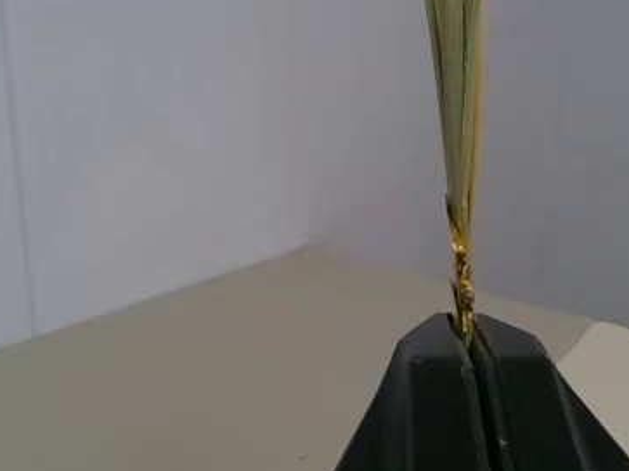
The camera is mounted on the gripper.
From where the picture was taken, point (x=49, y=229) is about 61.8 cm away.
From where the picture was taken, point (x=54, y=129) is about 60.6 cm away.
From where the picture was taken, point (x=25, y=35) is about 57.5 cm away.
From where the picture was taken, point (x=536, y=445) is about 6.3 cm away.
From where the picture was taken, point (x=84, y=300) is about 65.9 cm away.
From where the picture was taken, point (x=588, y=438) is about 6.4 cm away.
